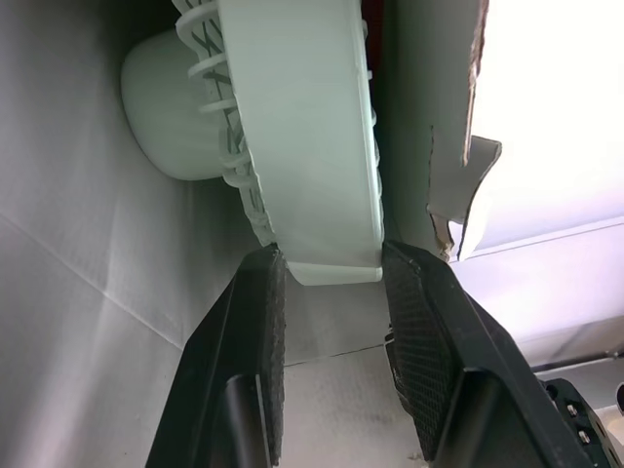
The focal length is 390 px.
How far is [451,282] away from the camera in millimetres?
71

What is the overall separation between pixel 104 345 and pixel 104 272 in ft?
0.061

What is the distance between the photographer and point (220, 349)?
0.064m

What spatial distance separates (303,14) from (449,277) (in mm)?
53

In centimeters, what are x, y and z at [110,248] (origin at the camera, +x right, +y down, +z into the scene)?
(-5.5, 0.4, 10.3)

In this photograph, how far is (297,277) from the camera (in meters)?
0.100

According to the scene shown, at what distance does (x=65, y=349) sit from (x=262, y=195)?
54 mm

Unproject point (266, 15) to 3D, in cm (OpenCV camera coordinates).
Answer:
(-0.8, -3.6, 6.2)

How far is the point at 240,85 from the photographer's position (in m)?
0.068

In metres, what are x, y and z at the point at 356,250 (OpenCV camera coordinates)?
(0.010, 0.004, 0.089)

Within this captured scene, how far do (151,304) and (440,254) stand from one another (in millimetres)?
85

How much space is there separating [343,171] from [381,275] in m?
0.033

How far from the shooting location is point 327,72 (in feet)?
0.215

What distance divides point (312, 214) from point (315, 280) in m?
0.024

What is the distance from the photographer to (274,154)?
74mm

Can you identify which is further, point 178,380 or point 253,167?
point 253,167

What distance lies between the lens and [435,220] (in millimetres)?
93

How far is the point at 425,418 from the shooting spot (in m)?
0.069

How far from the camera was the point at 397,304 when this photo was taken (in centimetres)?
8.0
